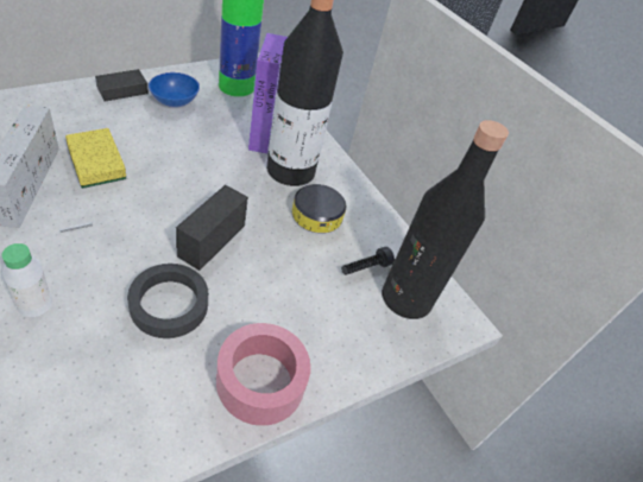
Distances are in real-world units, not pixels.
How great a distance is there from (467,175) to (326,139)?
454mm

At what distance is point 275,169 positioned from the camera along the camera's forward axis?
34.77 inches

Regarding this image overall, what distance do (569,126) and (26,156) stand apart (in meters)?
0.91

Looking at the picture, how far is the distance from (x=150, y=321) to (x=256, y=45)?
0.59 metres

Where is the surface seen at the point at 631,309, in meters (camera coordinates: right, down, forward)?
(1.088, 0.239, 1.979)

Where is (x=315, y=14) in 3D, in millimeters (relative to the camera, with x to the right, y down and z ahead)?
(-9, -307, 706)

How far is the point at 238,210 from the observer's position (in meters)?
0.76

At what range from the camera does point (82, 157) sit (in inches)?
32.08

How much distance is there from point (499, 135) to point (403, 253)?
0.20 meters

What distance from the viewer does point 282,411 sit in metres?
0.60

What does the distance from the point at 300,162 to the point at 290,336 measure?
1.072 ft

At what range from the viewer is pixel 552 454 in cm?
154.7

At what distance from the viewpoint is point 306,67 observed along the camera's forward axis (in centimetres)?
73.2

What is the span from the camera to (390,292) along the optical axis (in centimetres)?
74.7

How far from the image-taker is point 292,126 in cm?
80.8

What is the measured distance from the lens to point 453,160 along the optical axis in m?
1.26

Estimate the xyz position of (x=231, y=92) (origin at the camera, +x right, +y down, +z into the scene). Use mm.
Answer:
(-183, -301, 1039)

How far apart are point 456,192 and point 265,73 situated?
0.39 m
